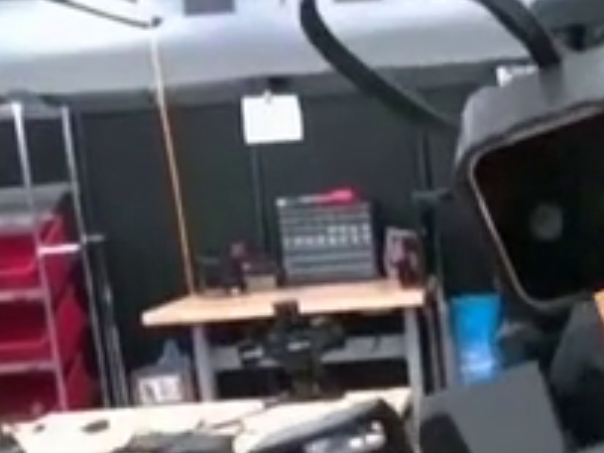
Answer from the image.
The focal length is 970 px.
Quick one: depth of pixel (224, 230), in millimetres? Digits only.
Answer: 4912
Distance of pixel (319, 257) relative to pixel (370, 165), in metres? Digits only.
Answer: 0.512
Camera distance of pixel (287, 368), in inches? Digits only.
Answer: 133.3
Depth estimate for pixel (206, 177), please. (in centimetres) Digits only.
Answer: 495.9
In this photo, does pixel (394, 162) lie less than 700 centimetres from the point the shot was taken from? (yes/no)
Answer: Yes
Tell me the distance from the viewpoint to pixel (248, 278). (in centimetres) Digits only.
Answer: 483.7
